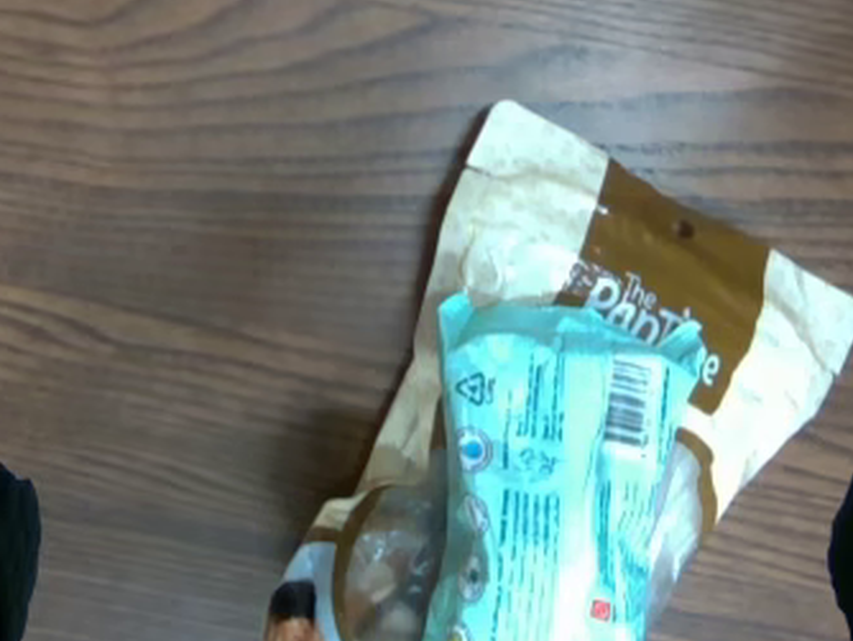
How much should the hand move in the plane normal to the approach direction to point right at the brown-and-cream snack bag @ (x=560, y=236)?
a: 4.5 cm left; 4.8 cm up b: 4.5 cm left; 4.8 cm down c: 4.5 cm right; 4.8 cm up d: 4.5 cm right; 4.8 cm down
d: 4.5 cm right; 4.8 cm down

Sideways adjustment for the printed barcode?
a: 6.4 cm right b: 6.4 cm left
a: 6.4 cm right

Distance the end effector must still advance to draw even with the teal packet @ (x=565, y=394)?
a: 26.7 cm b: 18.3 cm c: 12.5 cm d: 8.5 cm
c: 12.5 cm

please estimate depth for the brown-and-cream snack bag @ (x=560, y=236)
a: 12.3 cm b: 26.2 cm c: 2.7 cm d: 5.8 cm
b: 26.2 cm

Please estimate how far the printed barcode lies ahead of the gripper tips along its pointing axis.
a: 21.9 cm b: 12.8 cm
b: 12.8 cm

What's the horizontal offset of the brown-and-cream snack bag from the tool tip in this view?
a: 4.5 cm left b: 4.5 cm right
b: 4.5 cm right

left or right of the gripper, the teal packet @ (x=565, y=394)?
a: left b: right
b: right

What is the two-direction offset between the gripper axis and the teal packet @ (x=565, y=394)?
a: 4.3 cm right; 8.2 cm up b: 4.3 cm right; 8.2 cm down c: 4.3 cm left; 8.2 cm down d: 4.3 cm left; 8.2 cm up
b: 4.3 cm right; 8.2 cm down

